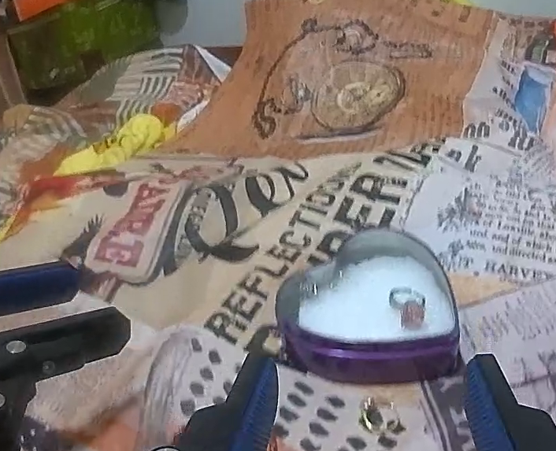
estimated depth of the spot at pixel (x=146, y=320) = 0.324 m.
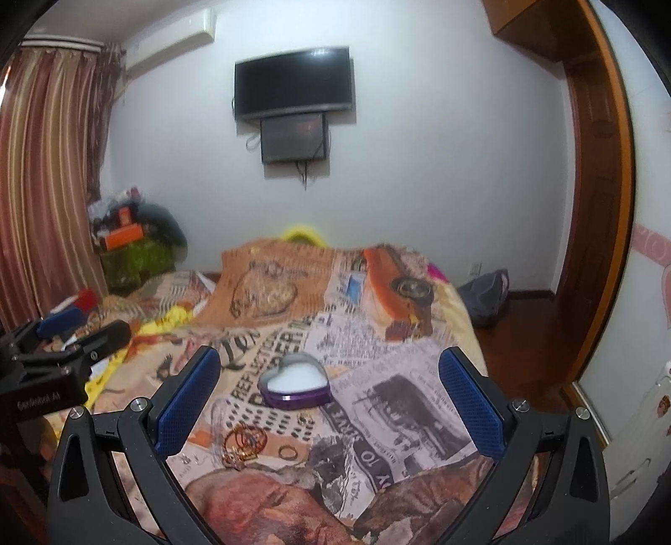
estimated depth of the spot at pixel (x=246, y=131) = 1.404 m.
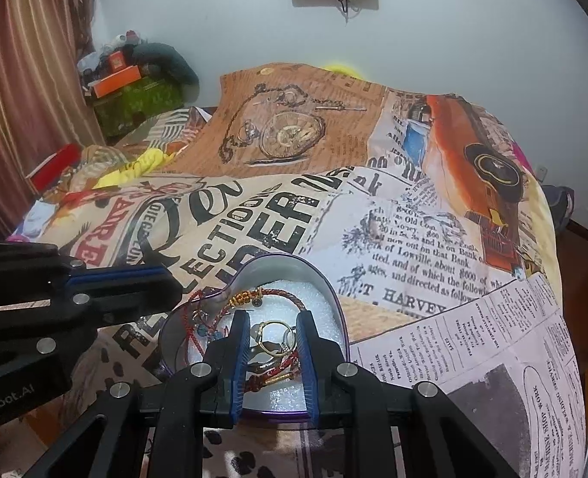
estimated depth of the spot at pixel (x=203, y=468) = 0.090 m.
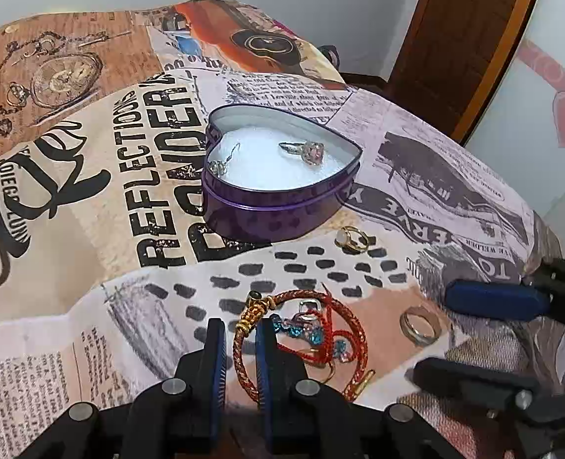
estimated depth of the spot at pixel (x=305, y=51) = 0.612 m.
